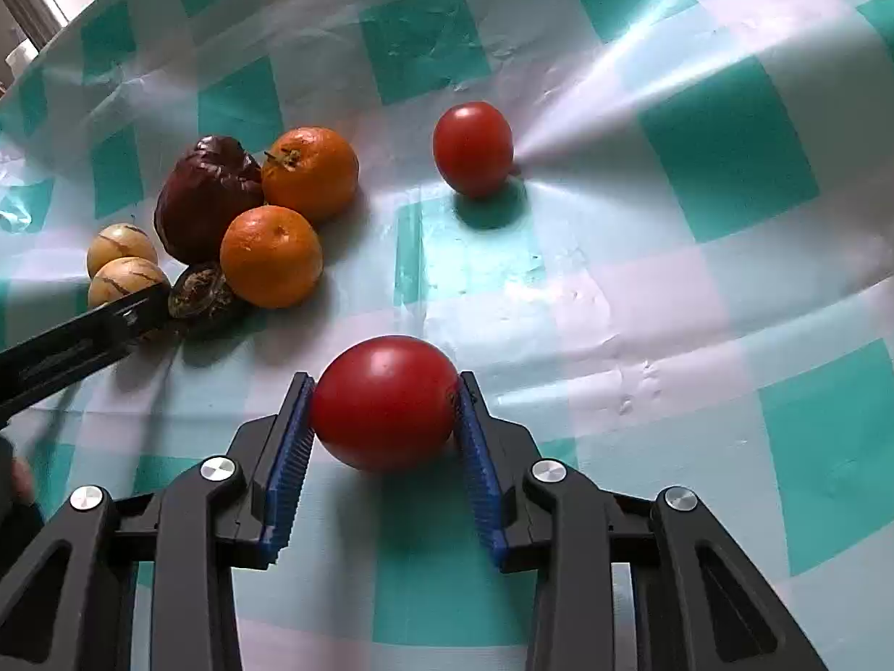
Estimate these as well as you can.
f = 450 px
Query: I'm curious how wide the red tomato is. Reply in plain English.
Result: The red tomato is approximately 37 mm in width.
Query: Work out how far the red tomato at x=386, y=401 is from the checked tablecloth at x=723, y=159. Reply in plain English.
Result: The red tomato and the checked tablecloth sit about 141 mm from each other.
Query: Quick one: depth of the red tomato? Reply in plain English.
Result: The red tomato sits 102 mm from the camera.
